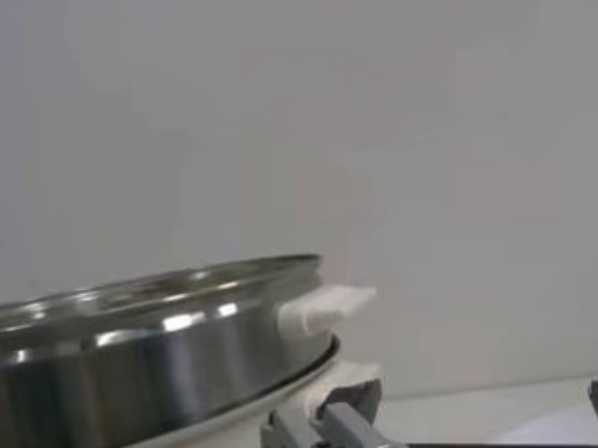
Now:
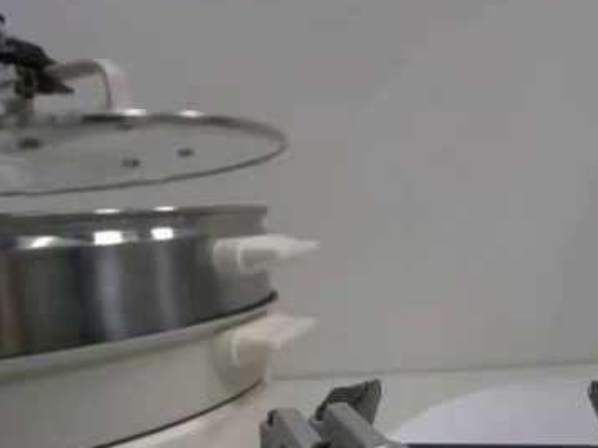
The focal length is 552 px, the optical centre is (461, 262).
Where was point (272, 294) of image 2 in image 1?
[335, 342]
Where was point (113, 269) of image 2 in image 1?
[184, 352]
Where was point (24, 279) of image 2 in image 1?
[104, 375]
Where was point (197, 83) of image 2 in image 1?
[232, 120]
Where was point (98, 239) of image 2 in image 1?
[168, 325]
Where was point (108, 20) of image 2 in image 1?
[141, 67]
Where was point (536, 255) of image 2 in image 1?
[585, 263]
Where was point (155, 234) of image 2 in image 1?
[221, 311]
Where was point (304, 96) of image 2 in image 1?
[338, 123]
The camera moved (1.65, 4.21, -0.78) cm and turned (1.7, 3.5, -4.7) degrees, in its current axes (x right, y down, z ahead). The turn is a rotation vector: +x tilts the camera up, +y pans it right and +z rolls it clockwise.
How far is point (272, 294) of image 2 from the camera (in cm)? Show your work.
Same point in image 1: (335, 342)
Lens distortion: small
Corrected for the turn = (335, 342) rotated by (-1.7, -3.5, 4.7) degrees = (291, 348)
Parallax in y = 348 - 294 = 54 px
Pixels from centre = 348 - 262 = 86 px
Depth = (focal length · move down - pixels from centre · move ahead) / parallax = (552 · 4.21 - 86 · (-0.78)) / 54 = (2323.92 - (-67.08)) / 54 = 2391 / 54 = 44.3 cm
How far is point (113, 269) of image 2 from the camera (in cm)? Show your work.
Same point in image 1: (184, 352)
Lens distortion: small
Corrected for the turn = (184, 352) rotated by (-1.7, -3.5, 4.7) degrees = (131, 347)
Parallax in y = 347 - 269 = 78 px
Pixels from centre = 347 - 262 = 85 px
Depth = (focal length · move down - pixels from centre · move ahead) / parallax = (552 · 4.21 - 85 · (-0.78)) / 78 = (2323.92 - (-66.3)) / 78 = 2390.22 / 78 = 30.6 cm
